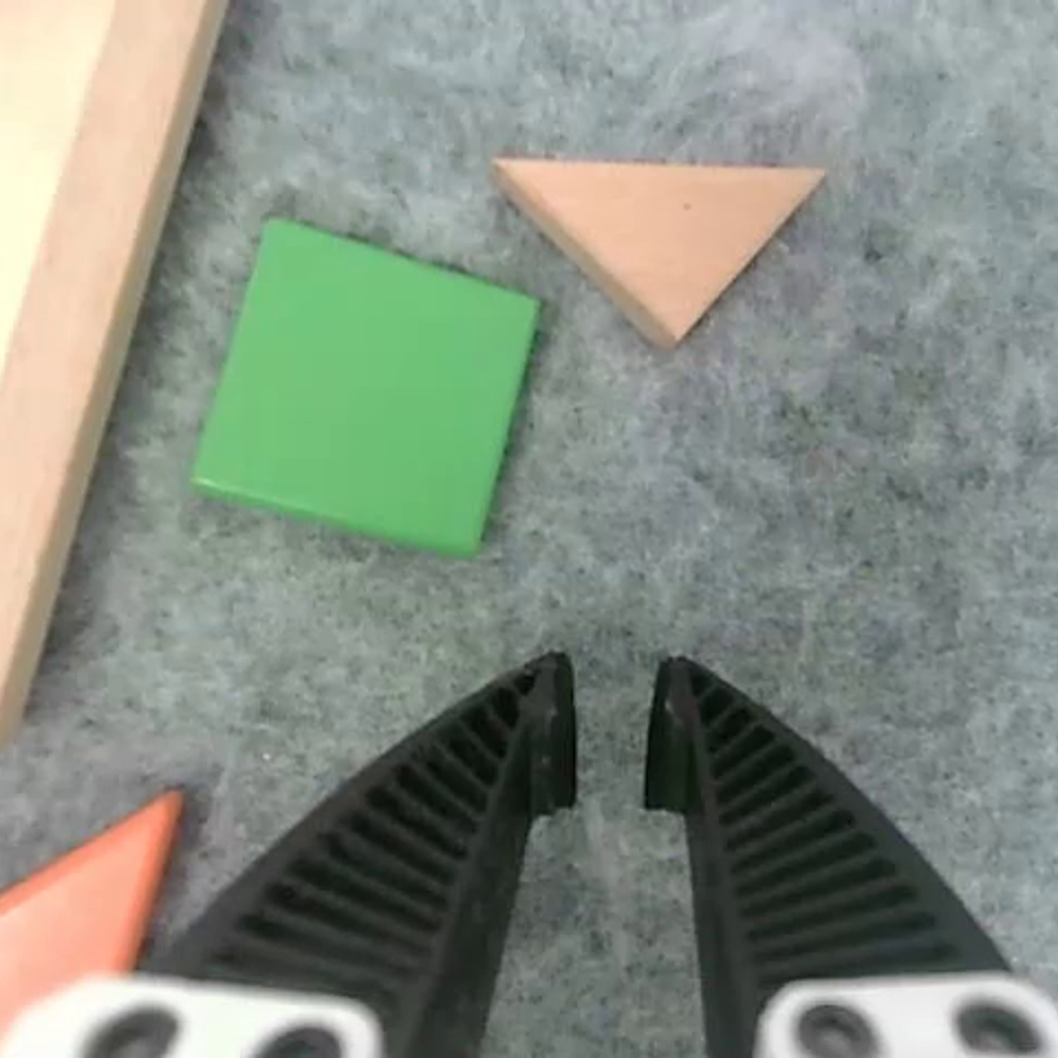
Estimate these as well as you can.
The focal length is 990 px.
If this photo were rotated 90 degrees counterclockwise, would the green square be below or above the tan triangle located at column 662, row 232? -> Below
If someone meant to list the green square and the tan triangle from left to right but mistakenly went right to left, which would they name first, the tan triangle or the green square? -> The tan triangle
